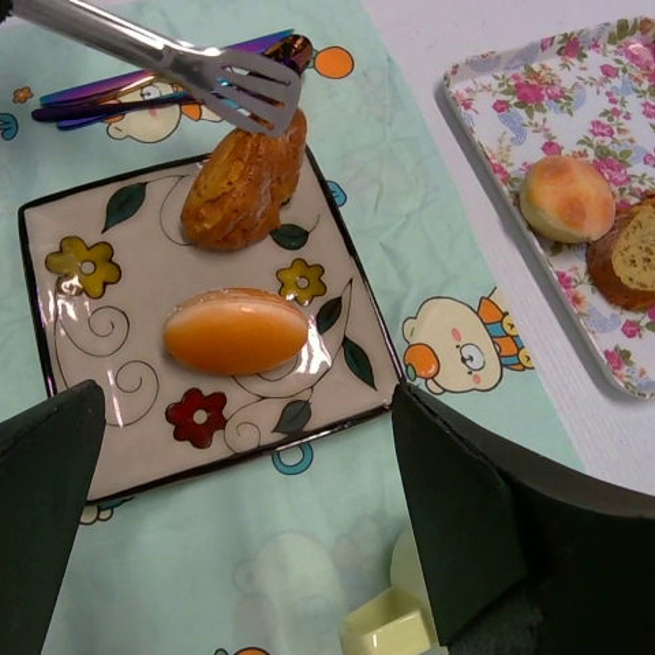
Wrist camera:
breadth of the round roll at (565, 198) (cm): 6
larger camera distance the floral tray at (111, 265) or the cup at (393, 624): floral tray
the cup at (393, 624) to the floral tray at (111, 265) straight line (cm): 27
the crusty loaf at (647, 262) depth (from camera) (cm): 36
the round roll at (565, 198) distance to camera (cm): 36
